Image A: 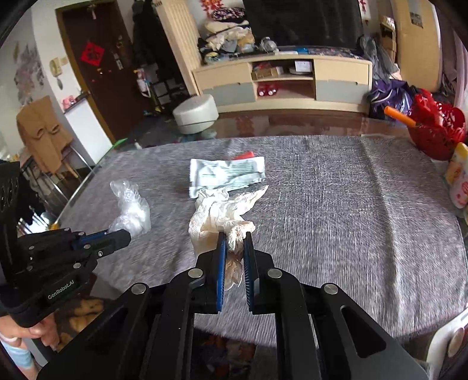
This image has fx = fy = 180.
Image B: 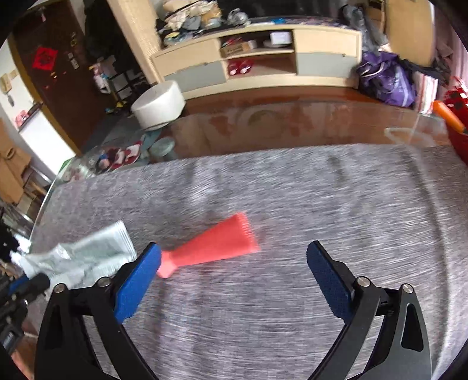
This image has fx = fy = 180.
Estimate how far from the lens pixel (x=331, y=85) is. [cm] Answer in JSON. {"value_cm": 104.3}
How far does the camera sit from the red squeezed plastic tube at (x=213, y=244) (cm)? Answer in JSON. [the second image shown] {"value_cm": 13.9}
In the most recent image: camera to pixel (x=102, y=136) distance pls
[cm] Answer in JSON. {"value_cm": 140.8}
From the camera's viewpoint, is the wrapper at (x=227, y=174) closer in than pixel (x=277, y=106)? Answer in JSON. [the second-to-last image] {"value": true}
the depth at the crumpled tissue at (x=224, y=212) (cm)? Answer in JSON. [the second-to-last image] {"value_cm": 13.6}
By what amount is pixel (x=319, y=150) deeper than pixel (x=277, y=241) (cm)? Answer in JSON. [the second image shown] {"value_cm": 5.0}
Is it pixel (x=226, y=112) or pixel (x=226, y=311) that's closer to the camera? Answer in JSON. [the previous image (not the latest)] {"value": "pixel (x=226, y=311)"}
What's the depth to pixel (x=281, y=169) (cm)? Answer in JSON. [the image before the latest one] {"value_cm": 33.1}
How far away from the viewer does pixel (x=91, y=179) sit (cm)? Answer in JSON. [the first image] {"value_cm": 52.5}
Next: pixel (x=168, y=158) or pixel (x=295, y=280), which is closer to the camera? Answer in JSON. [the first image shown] {"value": "pixel (x=295, y=280)"}
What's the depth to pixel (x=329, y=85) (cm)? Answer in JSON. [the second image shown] {"value_cm": 104.5}
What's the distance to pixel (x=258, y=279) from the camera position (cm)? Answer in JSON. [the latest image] {"value_cm": 14.2}
